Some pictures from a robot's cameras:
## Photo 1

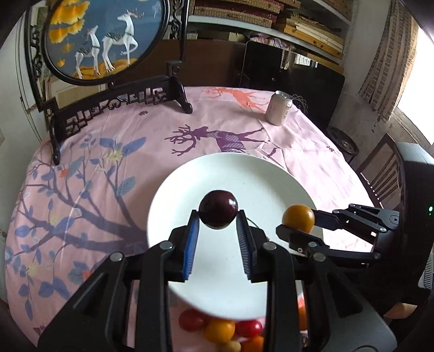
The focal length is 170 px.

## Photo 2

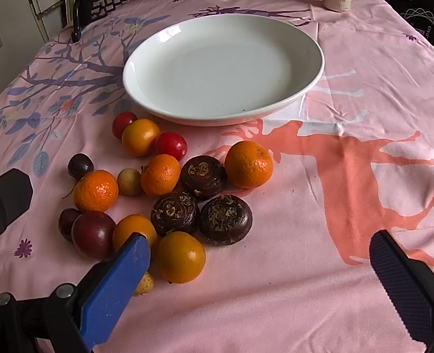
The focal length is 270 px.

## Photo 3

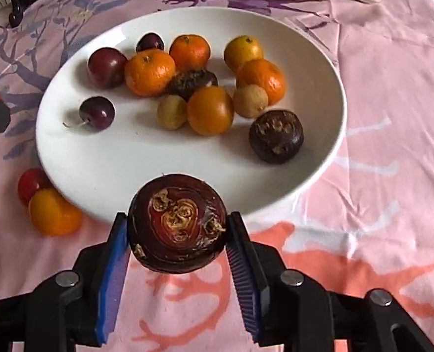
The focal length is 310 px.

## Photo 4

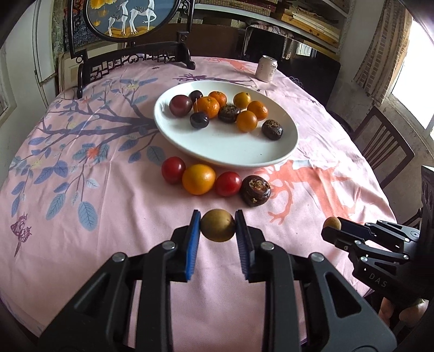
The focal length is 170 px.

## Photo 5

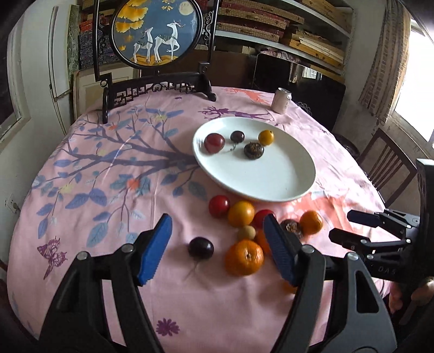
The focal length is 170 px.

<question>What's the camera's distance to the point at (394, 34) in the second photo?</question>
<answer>about 14.1 inches</answer>
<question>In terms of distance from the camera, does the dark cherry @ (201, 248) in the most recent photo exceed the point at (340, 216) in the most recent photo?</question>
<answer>no</answer>
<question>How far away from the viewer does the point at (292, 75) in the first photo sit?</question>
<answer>about 38.2 inches</answer>
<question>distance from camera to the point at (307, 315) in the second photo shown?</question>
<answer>about 6.3 inches</answer>
